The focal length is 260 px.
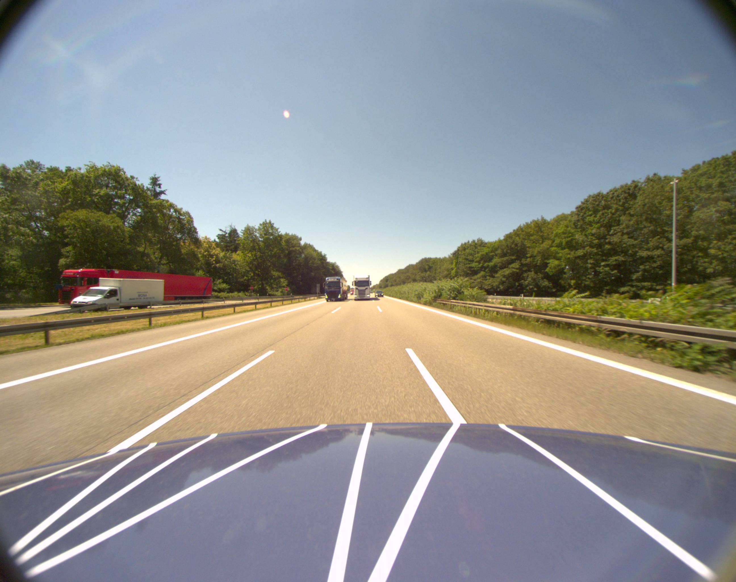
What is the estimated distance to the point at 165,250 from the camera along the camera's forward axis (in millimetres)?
40374

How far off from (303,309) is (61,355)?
16917 mm

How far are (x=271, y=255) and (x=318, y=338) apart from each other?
69752mm

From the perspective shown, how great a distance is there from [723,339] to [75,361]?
1409 centimetres

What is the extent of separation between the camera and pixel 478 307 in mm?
14404

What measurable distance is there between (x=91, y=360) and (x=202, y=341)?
2.72m

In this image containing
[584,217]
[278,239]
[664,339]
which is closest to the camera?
[664,339]

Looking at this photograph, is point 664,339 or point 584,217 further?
point 584,217

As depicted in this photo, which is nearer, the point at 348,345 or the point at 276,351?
the point at 276,351

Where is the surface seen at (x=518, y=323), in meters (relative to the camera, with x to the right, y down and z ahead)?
(5.82, 1.17, 10.07)

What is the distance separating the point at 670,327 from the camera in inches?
210

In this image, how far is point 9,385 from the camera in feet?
16.3

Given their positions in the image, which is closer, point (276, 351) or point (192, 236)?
point (276, 351)

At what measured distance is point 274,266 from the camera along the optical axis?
7232cm

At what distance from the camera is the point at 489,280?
73.0 metres

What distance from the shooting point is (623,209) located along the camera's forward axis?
44.5m

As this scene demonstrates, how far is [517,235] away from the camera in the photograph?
66515 mm

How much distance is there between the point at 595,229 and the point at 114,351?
63305 mm

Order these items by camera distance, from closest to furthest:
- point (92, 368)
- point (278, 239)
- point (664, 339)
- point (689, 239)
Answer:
1. point (664, 339)
2. point (92, 368)
3. point (689, 239)
4. point (278, 239)

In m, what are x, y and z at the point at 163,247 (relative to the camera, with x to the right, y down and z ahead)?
(-32.87, -7.35, 41.21)

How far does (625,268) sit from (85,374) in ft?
222

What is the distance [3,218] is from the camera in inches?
982

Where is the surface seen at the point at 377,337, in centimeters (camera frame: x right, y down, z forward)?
(27, 152, 903)
